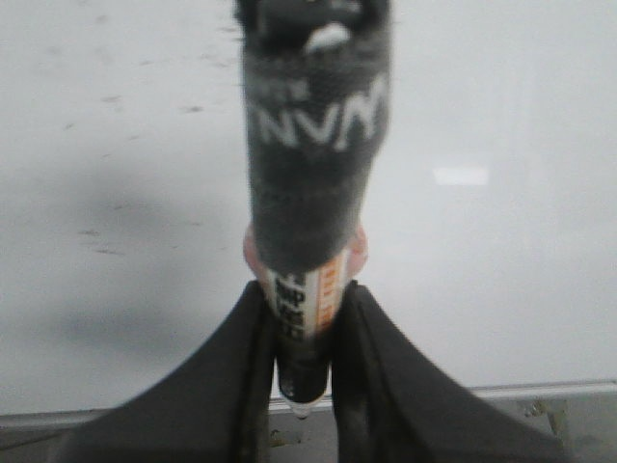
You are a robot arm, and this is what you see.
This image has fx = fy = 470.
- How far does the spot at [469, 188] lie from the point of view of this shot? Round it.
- About 0.21 meters from the camera.
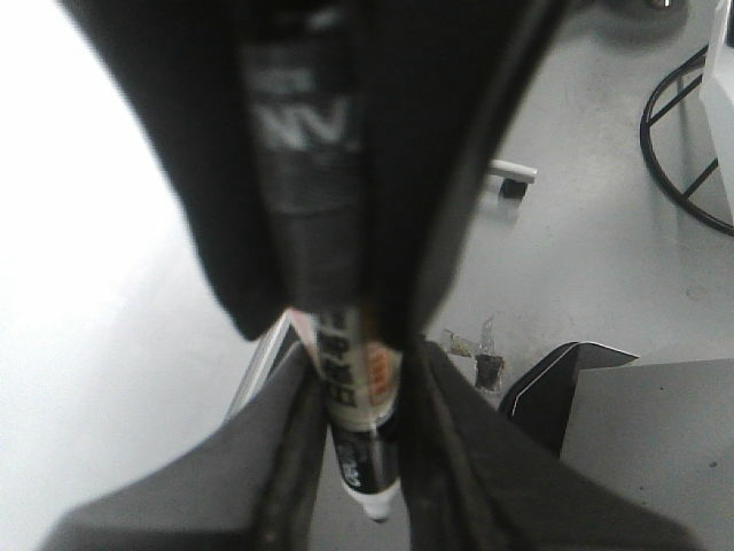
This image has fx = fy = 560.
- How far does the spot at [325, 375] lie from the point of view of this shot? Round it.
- About 0.09 meters from the camera.
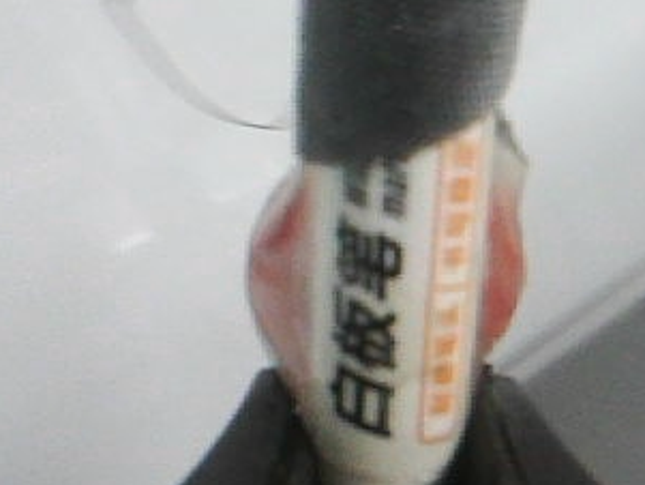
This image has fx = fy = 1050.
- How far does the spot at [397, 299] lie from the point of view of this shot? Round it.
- About 0.09 meters from the camera.
